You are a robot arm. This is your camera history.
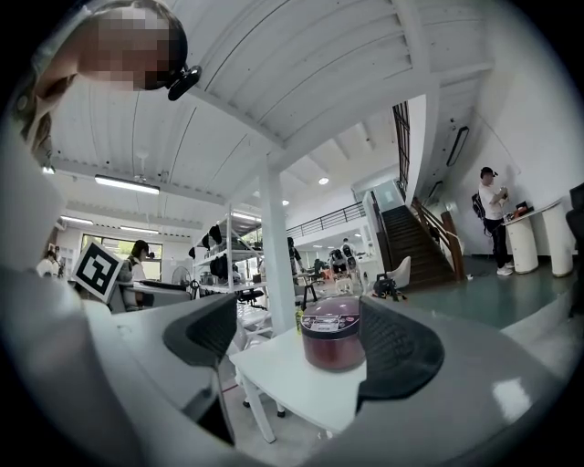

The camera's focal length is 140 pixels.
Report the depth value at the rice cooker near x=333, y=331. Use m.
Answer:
0.3 meters.
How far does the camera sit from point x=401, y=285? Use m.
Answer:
1.0 meters.
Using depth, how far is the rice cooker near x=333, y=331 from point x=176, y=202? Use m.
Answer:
3.8 meters.
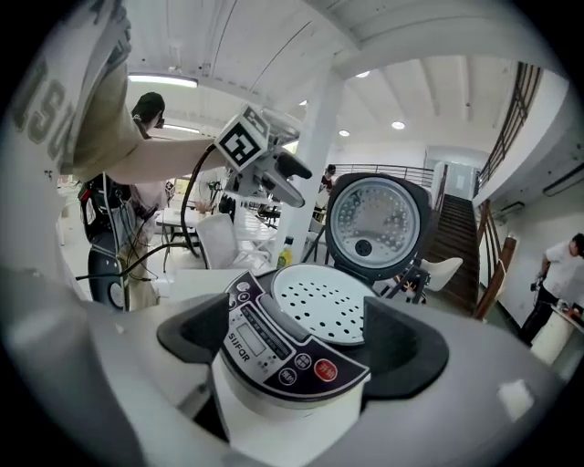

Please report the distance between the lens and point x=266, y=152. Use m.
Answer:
0.2 meters.
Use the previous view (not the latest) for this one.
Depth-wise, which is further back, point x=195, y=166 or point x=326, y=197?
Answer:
Point x=326, y=197.
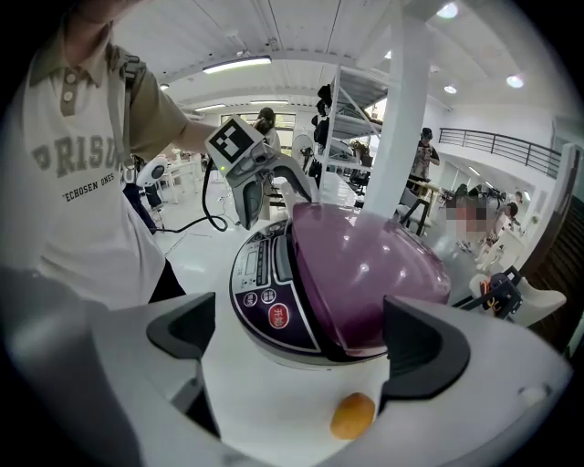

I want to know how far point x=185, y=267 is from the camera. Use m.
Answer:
1.2 meters.
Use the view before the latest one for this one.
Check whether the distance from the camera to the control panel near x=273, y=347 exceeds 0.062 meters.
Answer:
Yes.
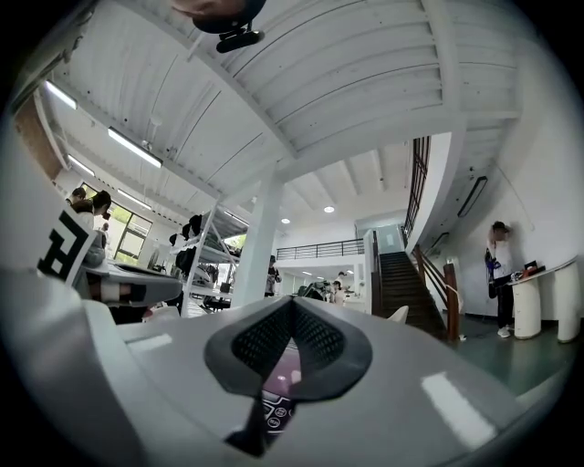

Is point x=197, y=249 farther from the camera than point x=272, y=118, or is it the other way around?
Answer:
Point x=272, y=118.
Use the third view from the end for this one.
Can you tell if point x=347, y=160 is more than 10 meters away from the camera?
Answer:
No.
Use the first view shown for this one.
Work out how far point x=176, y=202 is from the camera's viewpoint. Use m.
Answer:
2.6 meters.
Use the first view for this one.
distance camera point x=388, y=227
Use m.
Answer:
4.4 meters.
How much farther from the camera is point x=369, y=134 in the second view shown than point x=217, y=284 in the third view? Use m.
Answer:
4.2 meters.
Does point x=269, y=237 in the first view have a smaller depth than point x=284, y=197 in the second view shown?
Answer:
No.
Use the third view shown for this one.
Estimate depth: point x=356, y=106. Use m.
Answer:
0.9 meters.
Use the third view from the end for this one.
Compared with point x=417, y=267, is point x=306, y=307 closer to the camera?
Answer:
Yes.
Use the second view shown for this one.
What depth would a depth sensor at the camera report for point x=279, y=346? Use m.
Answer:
0.1 meters.
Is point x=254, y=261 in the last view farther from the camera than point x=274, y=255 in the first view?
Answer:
No.
